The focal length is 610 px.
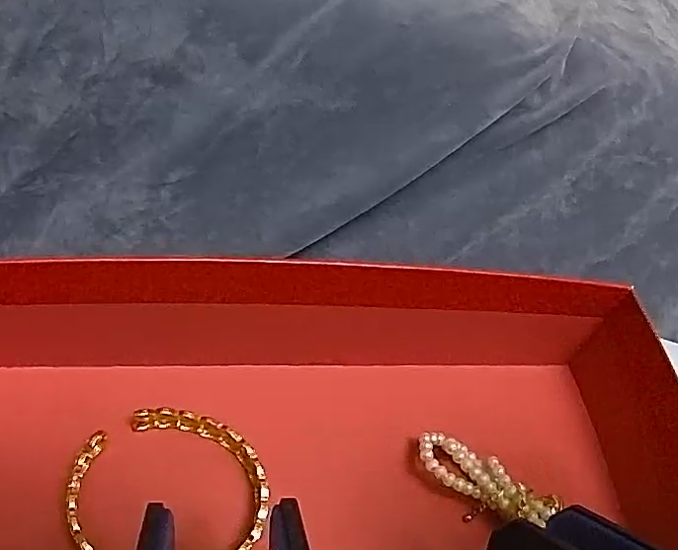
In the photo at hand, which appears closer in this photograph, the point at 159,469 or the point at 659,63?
the point at 159,469

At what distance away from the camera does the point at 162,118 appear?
575 millimetres

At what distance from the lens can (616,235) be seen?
751 millimetres

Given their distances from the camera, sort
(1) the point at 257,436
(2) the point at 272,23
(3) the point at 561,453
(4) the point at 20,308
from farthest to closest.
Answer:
(2) the point at 272,23 > (3) the point at 561,453 > (1) the point at 257,436 > (4) the point at 20,308

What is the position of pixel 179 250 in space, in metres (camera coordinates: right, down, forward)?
(-0.170, -0.028, 0.644)

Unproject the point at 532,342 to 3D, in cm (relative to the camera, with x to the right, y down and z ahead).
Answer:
(7.5, 2.3, 22.7)

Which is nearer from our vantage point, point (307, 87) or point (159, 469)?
point (159, 469)

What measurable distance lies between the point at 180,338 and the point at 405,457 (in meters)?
0.083

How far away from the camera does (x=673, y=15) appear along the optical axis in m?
0.828

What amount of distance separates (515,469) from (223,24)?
487 mm

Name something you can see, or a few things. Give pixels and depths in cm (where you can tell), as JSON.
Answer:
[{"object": "gold open bangle", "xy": [169, 495]}, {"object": "red box", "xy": [281, 287], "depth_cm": 18.0}]

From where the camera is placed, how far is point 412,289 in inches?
7.59

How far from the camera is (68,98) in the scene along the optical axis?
54.1 cm

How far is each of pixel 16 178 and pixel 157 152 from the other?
6.02 inches

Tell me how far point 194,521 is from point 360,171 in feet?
1.702

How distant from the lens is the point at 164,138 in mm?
585

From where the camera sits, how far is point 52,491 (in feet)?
0.505

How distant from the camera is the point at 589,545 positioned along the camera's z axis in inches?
5.16
